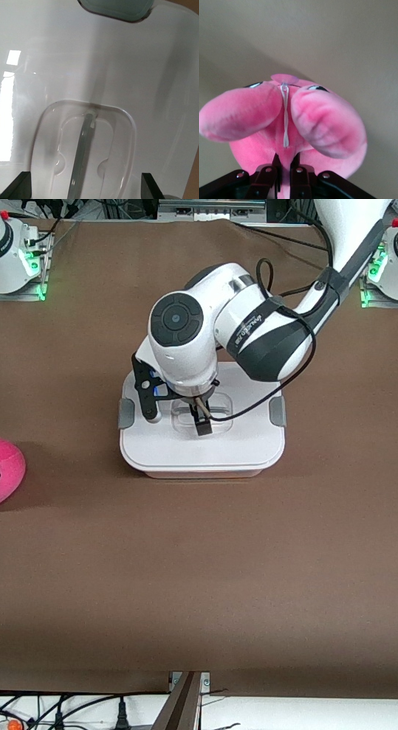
Checking: how far is the handle at [82, 153] from the spot at [178, 160]?
Roughly 11.3 centimetres.
Say whether the spot at [37, 79] sits closer to the lens than the spot at [149, 136] does.
Yes.
The spot at [11, 53] is it farther from camera than the handle at [82, 153]?
No.
What's the camera depth reading for the spot at [150, 128]?
Roughly 19.5 centimetres.
Guess how far the spot at [177, 91] is from the lens.
Roughly 19.2 centimetres.
Where along the depth axis is the spot at [109, 76], counting from the camera?
Roughly 17.8 centimetres.
What's the range from the camera to the spot at [178, 160]?
Roughly 21.2 centimetres.
From the spot at [37, 79], how far is the spot at [150, 128]?
Roughly 12.3 centimetres.
